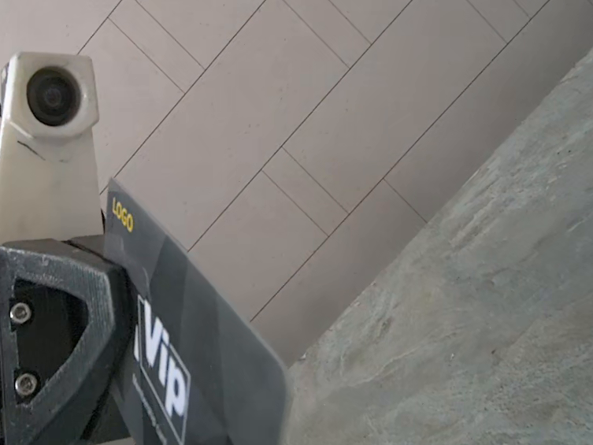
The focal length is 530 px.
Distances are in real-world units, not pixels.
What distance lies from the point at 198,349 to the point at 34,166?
0.478 ft

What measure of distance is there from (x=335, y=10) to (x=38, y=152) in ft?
1.76

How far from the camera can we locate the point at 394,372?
54.7 cm

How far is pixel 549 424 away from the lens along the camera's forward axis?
1.381 ft

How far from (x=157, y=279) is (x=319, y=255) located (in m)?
0.62

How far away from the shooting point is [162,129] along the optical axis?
64.7 cm

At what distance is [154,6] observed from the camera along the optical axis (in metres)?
0.61

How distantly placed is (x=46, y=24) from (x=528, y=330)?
0.57 meters

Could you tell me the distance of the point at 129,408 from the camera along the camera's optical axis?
0.398 ft

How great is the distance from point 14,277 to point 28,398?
0.04 meters

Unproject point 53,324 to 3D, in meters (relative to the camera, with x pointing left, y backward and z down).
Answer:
(0.080, -0.164, 0.032)

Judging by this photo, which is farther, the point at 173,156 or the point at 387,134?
the point at 387,134

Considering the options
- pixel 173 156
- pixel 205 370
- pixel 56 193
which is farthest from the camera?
pixel 173 156

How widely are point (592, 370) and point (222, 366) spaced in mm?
401

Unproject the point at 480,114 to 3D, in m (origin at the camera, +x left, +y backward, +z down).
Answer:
(-0.218, -0.736, -0.129)

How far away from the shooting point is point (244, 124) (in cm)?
67.1

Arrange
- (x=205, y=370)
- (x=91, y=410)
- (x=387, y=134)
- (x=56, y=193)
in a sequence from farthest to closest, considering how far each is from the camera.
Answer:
(x=387, y=134)
(x=56, y=193)
(x=91, y=410)
(x=205, y=370)

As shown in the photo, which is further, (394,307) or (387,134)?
(387,134)

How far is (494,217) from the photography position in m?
0.59

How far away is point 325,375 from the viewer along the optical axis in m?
0.61

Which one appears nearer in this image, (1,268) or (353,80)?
(1,268)

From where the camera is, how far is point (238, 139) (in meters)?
0.67

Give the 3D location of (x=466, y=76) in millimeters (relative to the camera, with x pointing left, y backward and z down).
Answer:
(-200, -721, -172)
